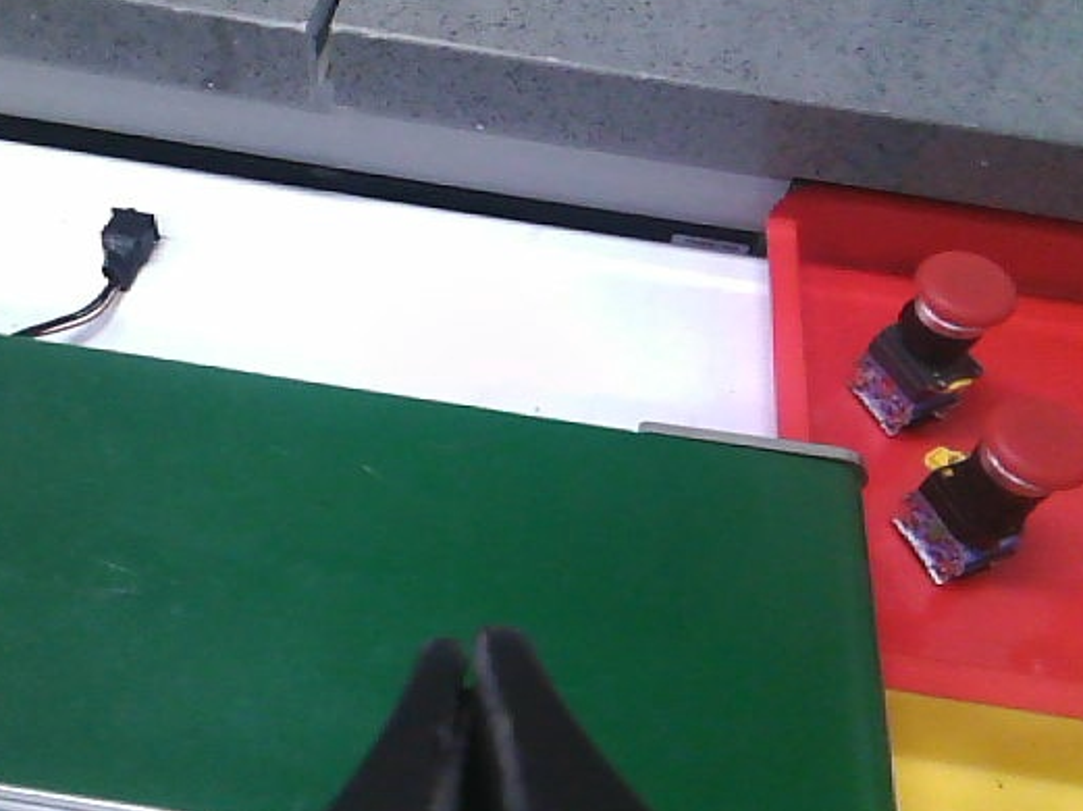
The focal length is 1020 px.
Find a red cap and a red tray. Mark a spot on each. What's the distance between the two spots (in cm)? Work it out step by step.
Red cap: at (1040, 450), depth: about 34.8 cm
Red tray: at (1025, 635), depth: about 38.9 cm
Difference in the image plane: about 7.2 cm
Depth difference = 38.9 - 34.8 = 4.1 cm
Total distance = sqrt(difference in the image plane^2 + depth difference^2) = sqrt(7.2^2 + 4.1^2) = 8.3 cm
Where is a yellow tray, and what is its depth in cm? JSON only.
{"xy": [1007, 791], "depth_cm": 35.4}
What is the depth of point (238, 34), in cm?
44.4
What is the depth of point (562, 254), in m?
0.501
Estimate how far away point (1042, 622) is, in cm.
39.3
